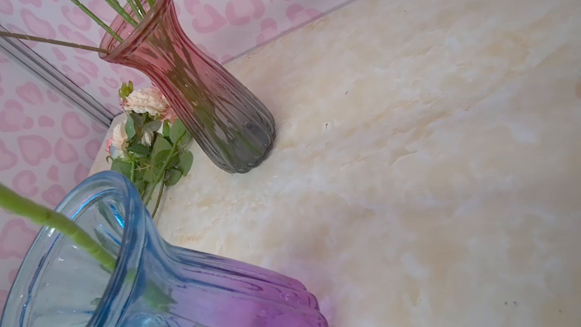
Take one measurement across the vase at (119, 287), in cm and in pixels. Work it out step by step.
Real span ≈ 21.5 cm
Edges: (13, 284), (313, 295)
Span in pixels = √((313 − 13)² + (295 − 284)²) = 300 px
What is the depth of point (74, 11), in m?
0.633
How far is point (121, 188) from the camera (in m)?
0.144
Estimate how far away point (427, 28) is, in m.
0.358
